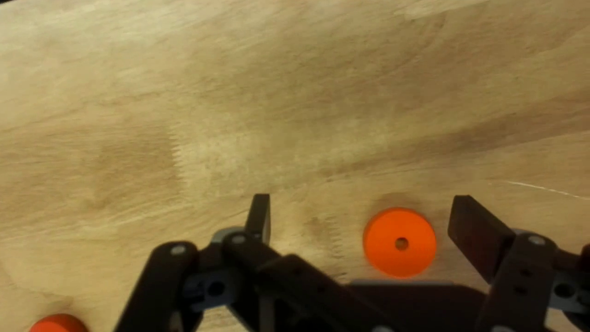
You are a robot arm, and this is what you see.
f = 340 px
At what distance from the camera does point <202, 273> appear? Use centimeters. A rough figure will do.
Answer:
11 centimeters
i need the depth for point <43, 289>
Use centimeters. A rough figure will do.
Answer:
21 centimeters
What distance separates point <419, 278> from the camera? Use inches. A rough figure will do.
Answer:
7 inches
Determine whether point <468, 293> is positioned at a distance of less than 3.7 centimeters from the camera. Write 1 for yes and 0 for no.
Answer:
0
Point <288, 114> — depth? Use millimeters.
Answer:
190 millimeters
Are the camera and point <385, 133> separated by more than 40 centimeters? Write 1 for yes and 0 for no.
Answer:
0
